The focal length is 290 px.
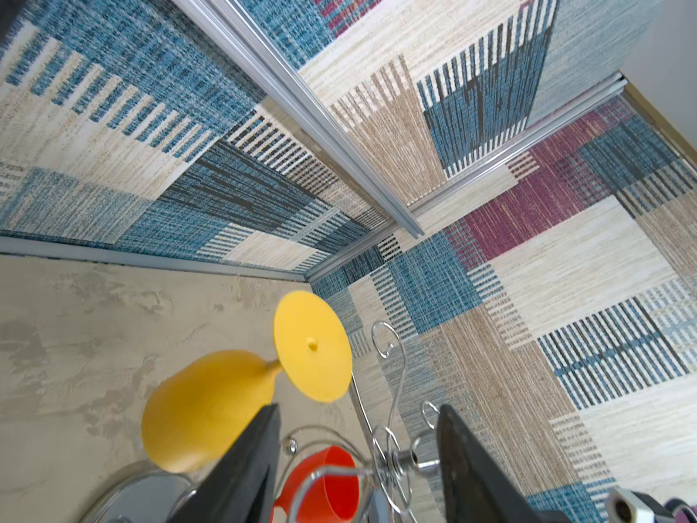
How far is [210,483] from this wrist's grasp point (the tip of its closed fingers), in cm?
4.7

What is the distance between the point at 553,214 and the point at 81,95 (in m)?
0.86

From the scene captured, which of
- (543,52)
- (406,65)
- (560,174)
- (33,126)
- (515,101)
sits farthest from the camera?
(560,174)

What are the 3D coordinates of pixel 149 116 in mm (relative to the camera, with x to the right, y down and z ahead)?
(-219, -150, 328)

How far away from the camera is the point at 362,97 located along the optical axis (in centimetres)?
41.8

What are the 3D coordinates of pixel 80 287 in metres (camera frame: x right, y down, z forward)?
(-0.355, 0.032, 0.404)

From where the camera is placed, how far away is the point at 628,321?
0.61 metres

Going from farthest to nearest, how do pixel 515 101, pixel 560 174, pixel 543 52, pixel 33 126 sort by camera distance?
pixel 560 174, pixel 515 101, pixel 543 52, pixel 33 126

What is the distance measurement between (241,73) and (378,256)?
0.64 m

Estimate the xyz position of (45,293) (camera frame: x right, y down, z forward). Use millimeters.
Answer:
(-367, 36, 371)

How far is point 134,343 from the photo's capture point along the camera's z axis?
42.9cm

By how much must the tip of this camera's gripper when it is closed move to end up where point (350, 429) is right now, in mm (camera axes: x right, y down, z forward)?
(4, 355, 667)

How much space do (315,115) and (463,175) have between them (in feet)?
1.88

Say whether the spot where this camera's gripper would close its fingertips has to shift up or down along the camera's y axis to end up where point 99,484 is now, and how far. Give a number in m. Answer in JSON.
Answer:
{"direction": "down", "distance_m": 0.181}

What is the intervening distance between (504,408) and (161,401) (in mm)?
736

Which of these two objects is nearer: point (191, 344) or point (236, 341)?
point (191, 344)

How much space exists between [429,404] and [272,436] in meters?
0.80

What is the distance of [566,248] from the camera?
26.58 inches

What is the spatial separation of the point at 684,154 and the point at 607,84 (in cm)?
21.5

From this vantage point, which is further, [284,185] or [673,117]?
[673,117]

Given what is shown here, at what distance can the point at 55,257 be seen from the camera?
40.8 centimetres

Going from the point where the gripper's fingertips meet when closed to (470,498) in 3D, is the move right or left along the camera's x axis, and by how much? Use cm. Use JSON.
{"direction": "right", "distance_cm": 2.7}

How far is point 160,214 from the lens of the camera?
0.47 m

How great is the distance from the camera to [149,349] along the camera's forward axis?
17.40 inches

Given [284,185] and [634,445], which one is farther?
[634,445]

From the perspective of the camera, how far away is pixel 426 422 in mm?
787

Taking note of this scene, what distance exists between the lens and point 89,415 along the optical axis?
35.4 centimetres
